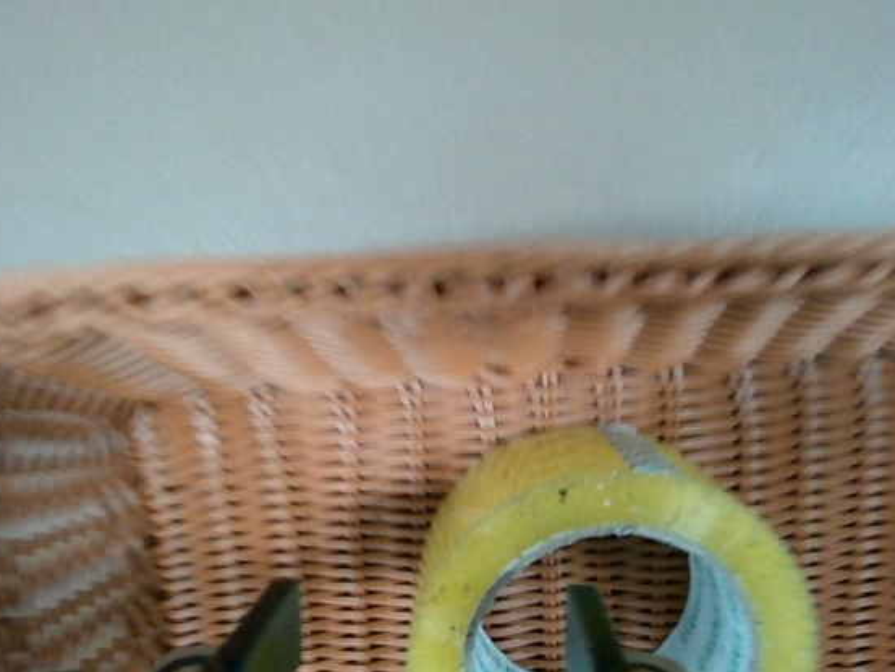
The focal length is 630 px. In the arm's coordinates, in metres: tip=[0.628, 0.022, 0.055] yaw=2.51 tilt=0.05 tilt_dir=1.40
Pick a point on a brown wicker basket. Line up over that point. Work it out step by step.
Brown wicker basket: pixel (185, 436)
Going straight down, the gripper lands at: (433, 628)
Gap right in the image: about -0.084 m
Gap up in the image: about 0.044 m
Image right, in the arm's axes = (cos(yaw), sin(yaw)) = (cos(2.51), sin(2.51)) = (-0.807, 0.590)
Image up, in the arm's axes = (-sin(yaw), cos(yaw)) = (-0.590, -0.807)
Move = gap right * image right + gap up * image up = -0.084 * (-0.807, 0.590) + 0.044 * (-0.590, -0.807) = (0.042, -0.085) m
Target = tip + move = (0.628, 0.022) + (0.042, -0.085) = (0.670, -0.063) m
Distance to move = sqrt(0.042^2 + (-0.085)^2) = 0.095 m
Lined up before moving (within 0.02 m)? 0.095 >= 0.02, so no
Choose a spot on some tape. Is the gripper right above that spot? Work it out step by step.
Tape: pixel (552, 489)
Going straight down, the gripper lands at: (433, 628)
Gap right in the image: about 0.032 m
Gap up in the image: about 0.038 m
Image right, in the arm's axes = (cos(yaw), sin(yaw)) = (cos(2.51), sin(2.51)) = (-0.807, 0.590)
Image up, in the arm's axes = (-sin(yaw), cos(yaw)) = (-0.590, -0.807)
Move = gap right * image right + gap up * image up = 0.032 * (-0.807, 0.590) + 0.038 * (-0.590, -0.807) = (-0.048, -0.012) m
Target = tip + move = (0.628, 0.022) + (-0.048, -0.012) = (0.580, 0.010) m
Distance to move = sqrt((-0.048)^2 + (-0.012)^2) = 0.049 m
Lined up (within 0.02 m)? 0.049 >= 0.02, so no
